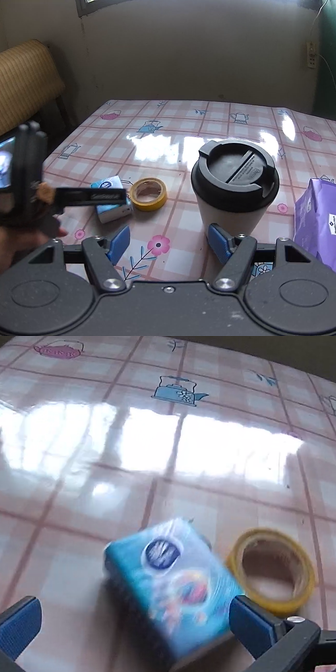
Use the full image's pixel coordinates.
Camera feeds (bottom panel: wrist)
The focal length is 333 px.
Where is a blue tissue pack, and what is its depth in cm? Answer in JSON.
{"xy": [171, 587], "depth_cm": 16.2}
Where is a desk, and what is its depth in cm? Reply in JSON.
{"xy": [58, 506], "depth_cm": 21.9}
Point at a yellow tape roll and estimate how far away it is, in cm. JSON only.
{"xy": [273, 572], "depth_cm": 20.1}
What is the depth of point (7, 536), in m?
0.199
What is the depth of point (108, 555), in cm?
17.5
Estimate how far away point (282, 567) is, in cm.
20.3
